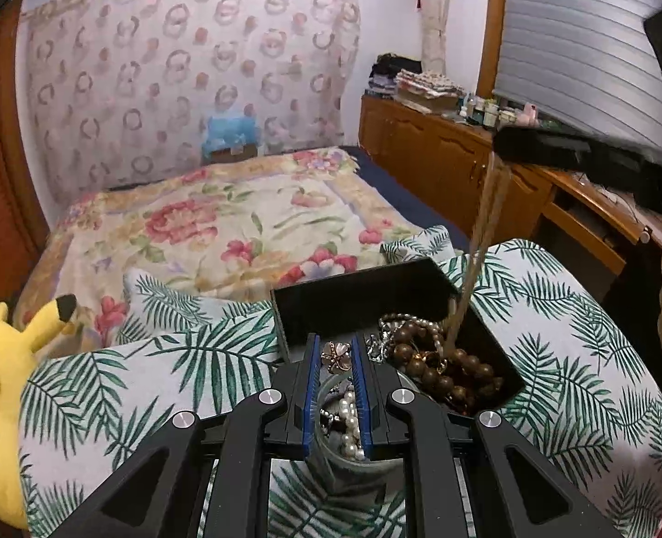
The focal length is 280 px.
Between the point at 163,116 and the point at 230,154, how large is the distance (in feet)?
1.820

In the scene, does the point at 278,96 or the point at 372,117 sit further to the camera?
the point at 372,117

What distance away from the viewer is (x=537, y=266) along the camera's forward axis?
1.028 ft

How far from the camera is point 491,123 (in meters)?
1.322

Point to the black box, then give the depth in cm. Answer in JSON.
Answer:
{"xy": [365, 290], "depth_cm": 20.7}

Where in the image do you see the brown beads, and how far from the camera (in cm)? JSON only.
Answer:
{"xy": [448, 368], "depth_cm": 18.7}

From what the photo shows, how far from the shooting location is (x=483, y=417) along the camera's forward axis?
65mm

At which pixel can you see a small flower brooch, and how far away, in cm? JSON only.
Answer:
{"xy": [336, 358], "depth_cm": 19.3}

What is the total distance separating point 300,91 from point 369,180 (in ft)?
3.478

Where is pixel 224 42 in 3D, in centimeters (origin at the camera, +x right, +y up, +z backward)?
(-67.2, 140.9, -124.6)

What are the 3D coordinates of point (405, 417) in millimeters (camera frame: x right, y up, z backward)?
(21, -42, -71)

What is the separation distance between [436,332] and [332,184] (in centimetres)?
97.7

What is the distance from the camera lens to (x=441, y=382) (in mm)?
177

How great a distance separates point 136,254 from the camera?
27.76 inches

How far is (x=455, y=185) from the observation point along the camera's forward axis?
1.383 metres

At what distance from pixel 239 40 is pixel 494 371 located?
1.998m

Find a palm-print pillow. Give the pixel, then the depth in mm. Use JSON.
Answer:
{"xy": [567, 350], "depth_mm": 213}

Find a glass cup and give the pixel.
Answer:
[351,465]

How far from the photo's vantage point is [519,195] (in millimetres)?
1038

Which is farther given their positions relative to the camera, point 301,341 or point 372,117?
point 372,117

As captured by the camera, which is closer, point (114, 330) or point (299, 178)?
point (114, 330)

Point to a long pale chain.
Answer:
(480, 235)

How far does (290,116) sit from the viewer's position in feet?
5.734
